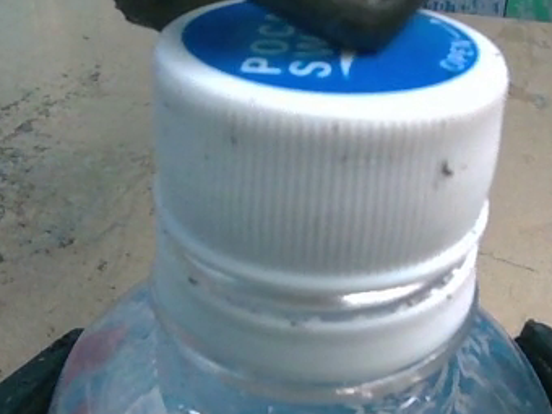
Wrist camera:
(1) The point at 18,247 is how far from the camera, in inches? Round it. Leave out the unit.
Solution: 11
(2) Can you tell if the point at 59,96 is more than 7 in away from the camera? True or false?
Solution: true
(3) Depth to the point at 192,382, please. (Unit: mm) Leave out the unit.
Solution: 72
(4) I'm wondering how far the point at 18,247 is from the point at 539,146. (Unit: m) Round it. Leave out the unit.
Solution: 0.29
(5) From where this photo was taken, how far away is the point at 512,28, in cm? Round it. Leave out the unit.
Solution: 54
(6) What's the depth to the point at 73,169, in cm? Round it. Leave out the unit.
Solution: 35
